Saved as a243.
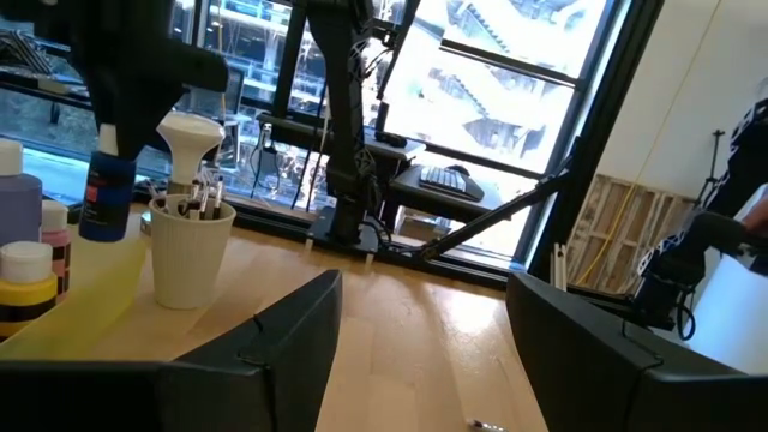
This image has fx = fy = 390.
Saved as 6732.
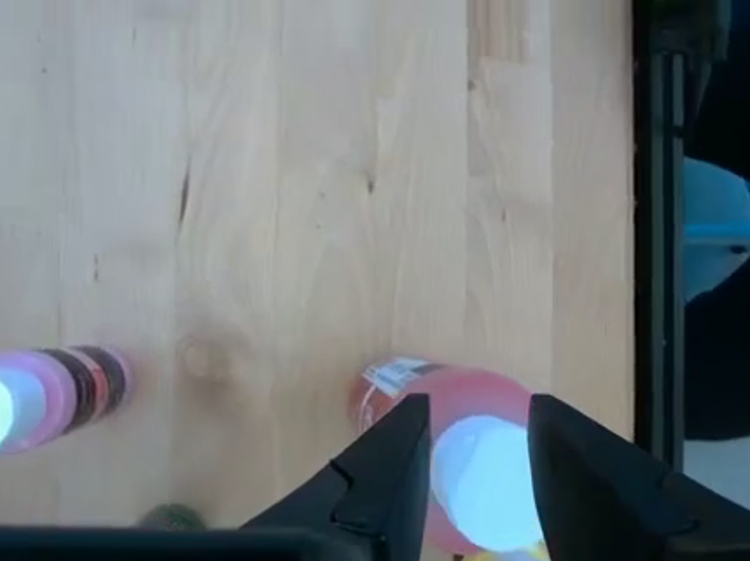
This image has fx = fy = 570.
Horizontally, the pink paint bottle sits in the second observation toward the left.
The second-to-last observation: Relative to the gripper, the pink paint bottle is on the left.
